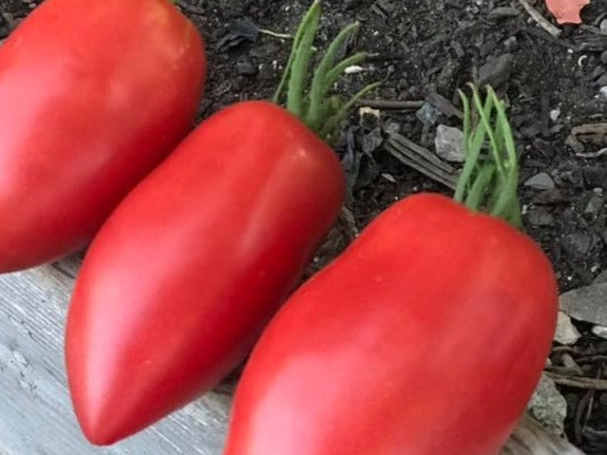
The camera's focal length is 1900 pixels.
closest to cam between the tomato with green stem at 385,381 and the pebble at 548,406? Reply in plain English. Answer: Of the tomato with green stem at 385,381 and the pebble at 548,406, the camera is closer to the tomato with green stem.
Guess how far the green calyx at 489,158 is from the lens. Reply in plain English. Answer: The distance from the camera to the green calyx at 489,158 is 45.1 cm.
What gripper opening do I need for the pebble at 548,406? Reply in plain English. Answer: The true width of the pebble at 548,406 is 1.1 cm.
